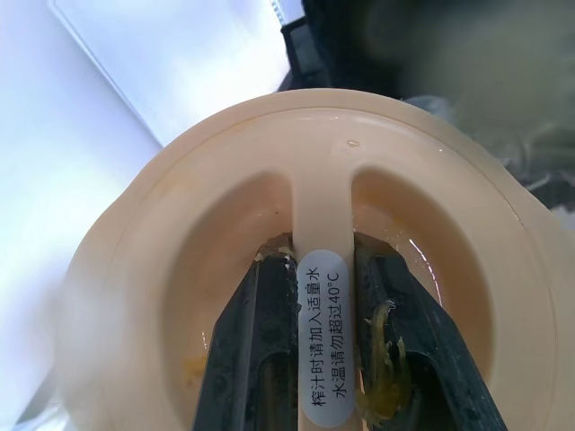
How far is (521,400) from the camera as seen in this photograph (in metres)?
0.09

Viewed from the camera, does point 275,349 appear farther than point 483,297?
No

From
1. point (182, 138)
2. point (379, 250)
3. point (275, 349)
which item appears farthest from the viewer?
point (182, 138)

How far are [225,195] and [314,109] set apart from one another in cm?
3.8

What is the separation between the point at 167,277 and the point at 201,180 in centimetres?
2.9

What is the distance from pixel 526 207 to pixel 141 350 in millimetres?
113

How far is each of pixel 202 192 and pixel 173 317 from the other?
36 millimetres

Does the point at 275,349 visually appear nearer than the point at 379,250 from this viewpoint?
Yes

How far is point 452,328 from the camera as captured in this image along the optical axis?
0.07 metres

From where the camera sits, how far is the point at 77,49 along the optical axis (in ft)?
2.98

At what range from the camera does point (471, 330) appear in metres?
0.10

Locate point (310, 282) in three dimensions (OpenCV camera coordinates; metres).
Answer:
(0.006, 0.015, 0.082)

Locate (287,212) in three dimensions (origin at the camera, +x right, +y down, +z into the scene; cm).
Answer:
(0.0, -0.1, 10.6)

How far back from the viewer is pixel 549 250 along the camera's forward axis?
9.5 centimetres

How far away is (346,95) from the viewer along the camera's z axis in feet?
0.36

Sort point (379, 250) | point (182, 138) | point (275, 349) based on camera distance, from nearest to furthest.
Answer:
point (275, 349) < point (379, 250) < point (182, 138)

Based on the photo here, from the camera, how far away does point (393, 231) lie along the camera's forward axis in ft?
0.35

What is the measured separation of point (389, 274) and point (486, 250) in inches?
1.56

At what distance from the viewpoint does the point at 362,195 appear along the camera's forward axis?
107 millimetres

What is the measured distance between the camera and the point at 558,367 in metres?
0.09

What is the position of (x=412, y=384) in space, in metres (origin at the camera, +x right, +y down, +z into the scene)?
(0.022, 0.029, 0.061)

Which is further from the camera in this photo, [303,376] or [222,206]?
[222,206]

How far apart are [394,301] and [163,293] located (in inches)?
2.47
